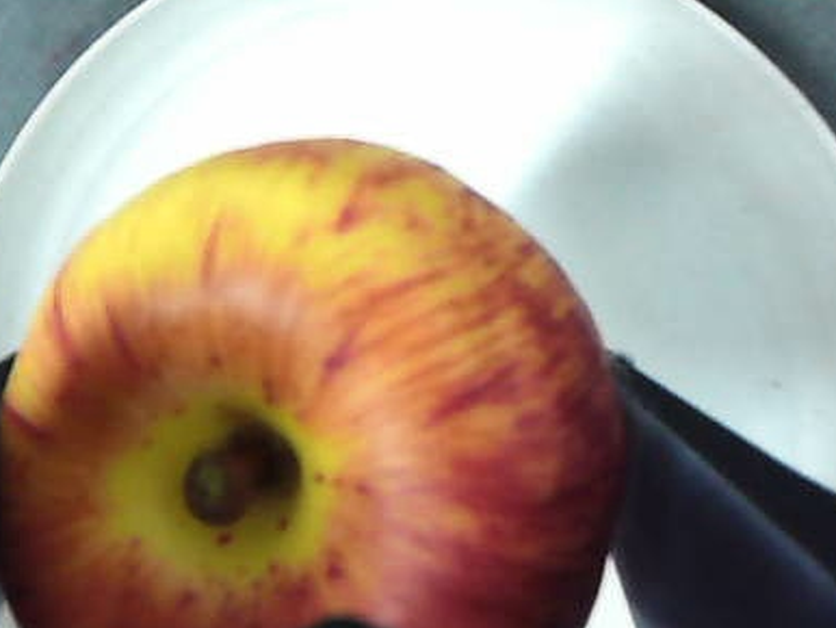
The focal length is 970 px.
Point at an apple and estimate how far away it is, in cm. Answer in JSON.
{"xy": [310, 395], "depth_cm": 9.2}
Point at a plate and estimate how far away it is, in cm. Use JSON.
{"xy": [503, 53], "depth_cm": 21.3}
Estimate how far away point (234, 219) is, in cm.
9.7
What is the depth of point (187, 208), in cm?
10.0
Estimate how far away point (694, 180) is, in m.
0.194
